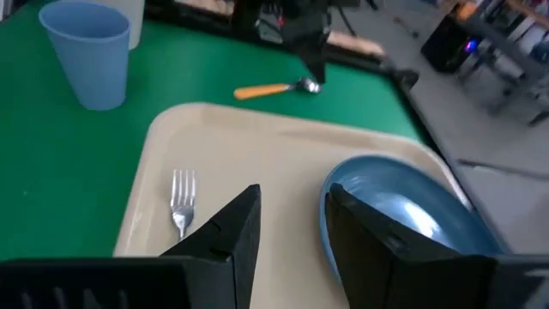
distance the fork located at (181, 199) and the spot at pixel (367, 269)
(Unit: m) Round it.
About 0.26 meters
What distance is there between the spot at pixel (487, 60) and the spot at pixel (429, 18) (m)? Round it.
About 1.80 meters
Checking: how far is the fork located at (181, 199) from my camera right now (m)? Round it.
About 0.30 meters
